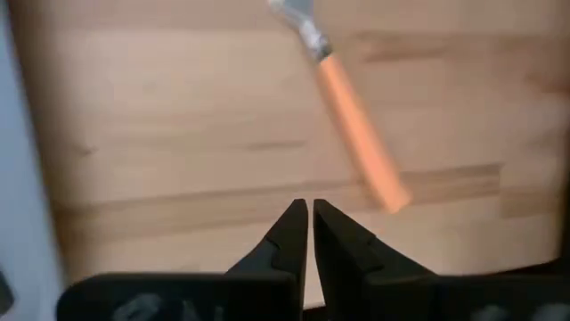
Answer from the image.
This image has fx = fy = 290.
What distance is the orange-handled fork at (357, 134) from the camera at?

It's roughly 18.4 cm from the lens.

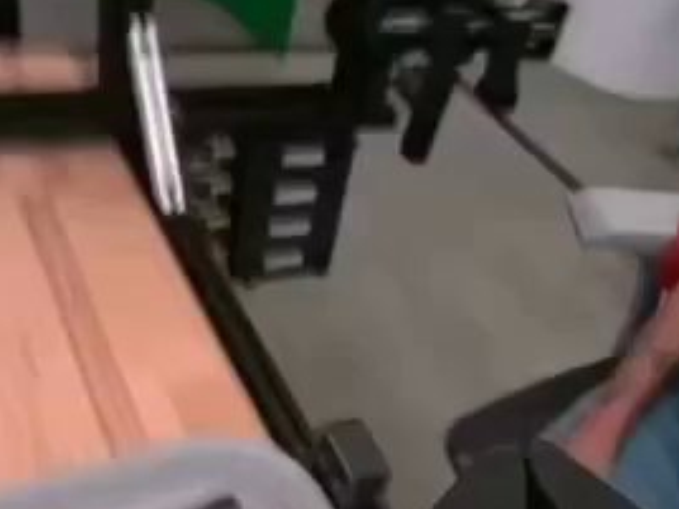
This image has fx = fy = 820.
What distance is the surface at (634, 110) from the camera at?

It's roughly 351.9 cm from the lens.

